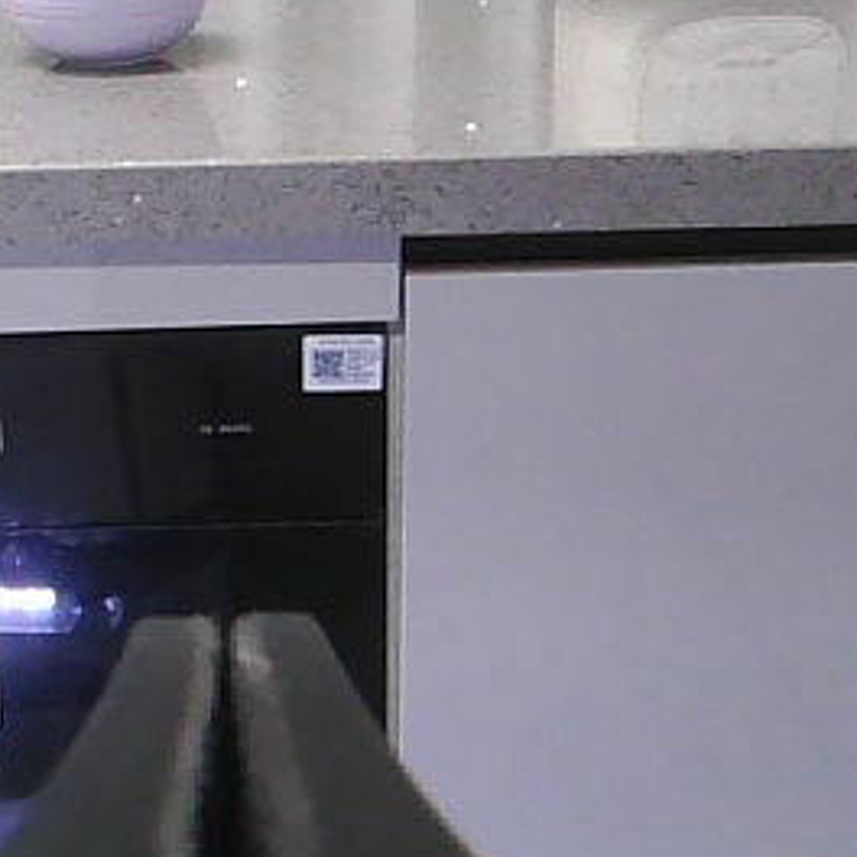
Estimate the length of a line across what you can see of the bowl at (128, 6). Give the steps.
Physical size ≈ 11.5 cm
Endpoints: (1, 6), (202, 6)
Size in the image = 202 − 1 = 201 px
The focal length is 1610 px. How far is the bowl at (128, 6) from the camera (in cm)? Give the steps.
Depth = focal length × physical size ÷ size in the image = 1610 × 11.5 ÷ 201 = 92.1 cm
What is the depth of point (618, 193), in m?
0.753
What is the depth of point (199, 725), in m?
0.098
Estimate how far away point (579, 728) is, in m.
0.884
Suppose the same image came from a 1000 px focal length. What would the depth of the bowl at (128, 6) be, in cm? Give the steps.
Depth = focal length × physical size ÷ size in the image = 1000 × 11.5 ÷ 201 = 57.2 cm
